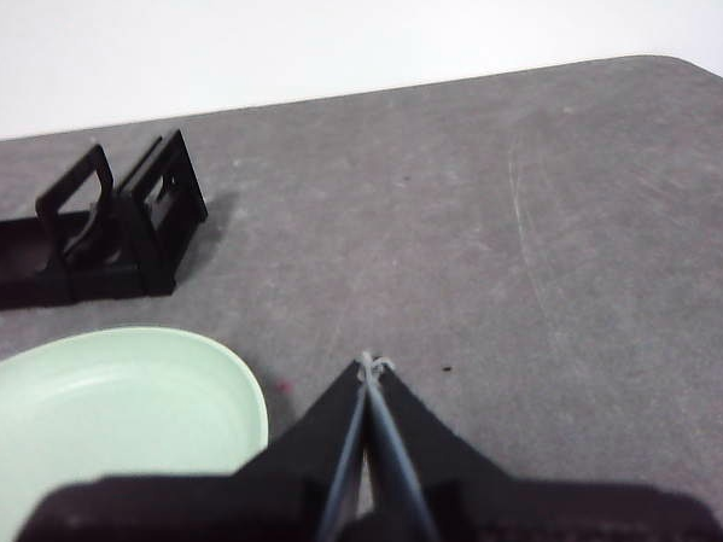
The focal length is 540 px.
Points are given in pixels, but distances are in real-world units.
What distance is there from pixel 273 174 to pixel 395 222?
0.170 m

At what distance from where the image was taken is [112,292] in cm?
38.7

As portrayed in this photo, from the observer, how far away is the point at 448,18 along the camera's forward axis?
67.8 cm

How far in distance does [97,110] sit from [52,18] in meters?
0.116

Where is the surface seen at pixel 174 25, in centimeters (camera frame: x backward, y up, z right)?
(-67.8, 30.3, -23.0)

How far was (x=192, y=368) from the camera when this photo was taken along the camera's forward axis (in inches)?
12.04

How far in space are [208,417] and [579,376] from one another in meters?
0.191

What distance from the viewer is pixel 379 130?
606 mm

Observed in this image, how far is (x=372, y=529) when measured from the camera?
3.78 inches

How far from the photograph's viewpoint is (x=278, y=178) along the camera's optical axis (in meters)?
0.531

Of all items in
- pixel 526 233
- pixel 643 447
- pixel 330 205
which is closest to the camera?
pixel 643 447

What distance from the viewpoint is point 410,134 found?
583 millimetres

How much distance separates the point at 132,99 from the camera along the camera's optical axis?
2.372 ft

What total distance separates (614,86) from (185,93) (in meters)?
0.535

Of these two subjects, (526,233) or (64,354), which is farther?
(526,233)

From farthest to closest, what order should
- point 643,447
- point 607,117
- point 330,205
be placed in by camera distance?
point 607,117, point 330,205, point 643,447

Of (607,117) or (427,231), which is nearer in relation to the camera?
(427,231)

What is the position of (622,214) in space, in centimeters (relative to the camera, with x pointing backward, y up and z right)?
(-39.6, 4.2, 19.1)

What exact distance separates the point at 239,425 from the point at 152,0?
590mm

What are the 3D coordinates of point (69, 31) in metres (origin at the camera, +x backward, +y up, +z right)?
(-0.677, 0.294, -0.359)

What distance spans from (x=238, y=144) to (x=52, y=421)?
1.304 ft

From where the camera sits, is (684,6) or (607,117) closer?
(607,117)

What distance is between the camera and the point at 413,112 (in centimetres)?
63.9
